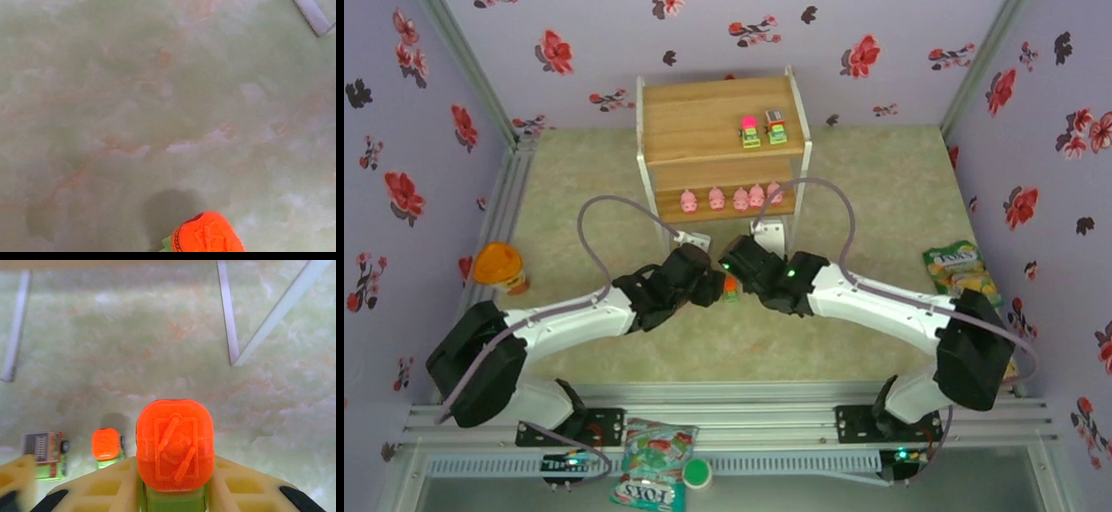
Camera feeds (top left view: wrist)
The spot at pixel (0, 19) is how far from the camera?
about 21.9 centimetres

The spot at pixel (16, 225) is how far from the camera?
about 17.4 centimetres

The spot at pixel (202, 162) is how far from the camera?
about 21.1 centimetres

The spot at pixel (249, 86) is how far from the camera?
about 23.9 centimetres

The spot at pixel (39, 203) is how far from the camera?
about 18.1 centimetres

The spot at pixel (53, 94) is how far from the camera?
about 20.7 centimetres

